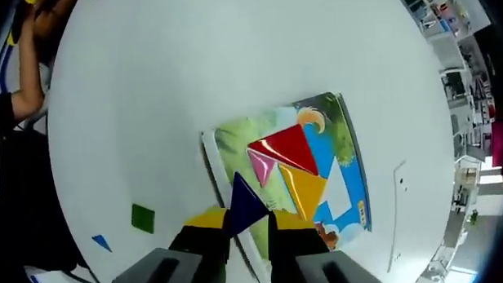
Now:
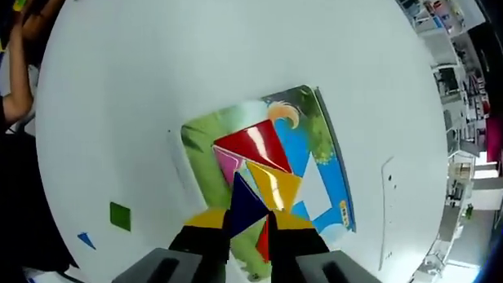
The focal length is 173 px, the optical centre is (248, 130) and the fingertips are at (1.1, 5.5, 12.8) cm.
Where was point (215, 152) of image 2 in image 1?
[249, 154]
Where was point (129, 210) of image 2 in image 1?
[153, 212]
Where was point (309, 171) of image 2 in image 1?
[333, 173]
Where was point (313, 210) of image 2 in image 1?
[335, 209]
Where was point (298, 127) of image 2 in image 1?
[324, 132]
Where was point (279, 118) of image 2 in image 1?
[308, 123]
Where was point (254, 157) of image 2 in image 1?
[285, 160]
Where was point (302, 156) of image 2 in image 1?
[327, 159]
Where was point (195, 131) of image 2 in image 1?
[229, 134]
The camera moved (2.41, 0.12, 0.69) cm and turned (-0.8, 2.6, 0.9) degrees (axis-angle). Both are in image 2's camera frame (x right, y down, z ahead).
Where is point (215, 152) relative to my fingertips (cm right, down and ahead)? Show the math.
In image 1: (249, 154)
Lens distortion: small
Corrected for the turn = (249, 154) rotated by (0.8, -2.6, -0.9) degrees = (242, 152)
Shift in x = 242 - 215 = 27 px
Pixels from centre = 242 - 248 = -6 px
Depth = (focal length * move right - pixels from centre * move ahead) / shift = (173 * 2.41 - (-6) * 0.69) / 27 = (416.93 - (-4.14)) / 27 = 421.07 / 27 = 15.6 cm
Right of the camera = (x - centre x) * depth / focal length = (215 - 248) * 15.6 / 173 = -3.0 cm
Down from the camera = (y - centre y) * depth / focal length = (152 - 130) * 15.6 / 173 = 2.0 cm
From the fingertips = (right, down, depth) - fingertips = (-3.0, 2.0, 15.6) - (1.1, 5.5, 12.8) = (-4.1, -3.5, 2.8) cm
If I closed now, would that point be between the fingertips? no
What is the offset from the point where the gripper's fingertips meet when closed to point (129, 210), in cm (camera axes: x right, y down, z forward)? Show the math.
In image 1: (153, 212)
Lens distortion: too large to triangulate
Depth ≈ 15.3 cm
Right of the camera ≈ -14.2 cm
Down from the camera ≈ 9.4 cm
From the fingertips = (right, down, depth) - fingertips = (-14.2, 9.4, 15.3) - (1.1, 5.5, 12.8) = (-15.3, 3.9, 2.5) cm
If I closed now, would that point be between the fingertips? no
